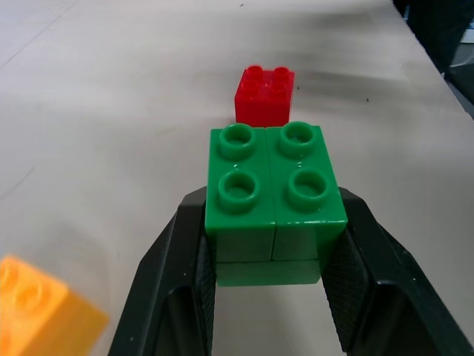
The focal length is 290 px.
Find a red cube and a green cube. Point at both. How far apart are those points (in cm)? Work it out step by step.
Red cube: pixel (264, 93), depth ≈ 15.9 cm
Green cube: pixel (239, 222), depth ≈ 6.8 cm
Difference across the image ≈ 5.9 cm
Depth difference = 15.9 - 6.8 = 9.1 cm
Straight-line distance = sqrt(difference across the image^2 + depth difference^2) = sqrt(5.9^2 + 9.1^2) = 10.8 cm
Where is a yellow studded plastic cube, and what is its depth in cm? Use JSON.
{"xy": [47, 320], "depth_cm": 9.0}
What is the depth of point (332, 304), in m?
0.077
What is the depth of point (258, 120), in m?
0.164
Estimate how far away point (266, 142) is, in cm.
8.3
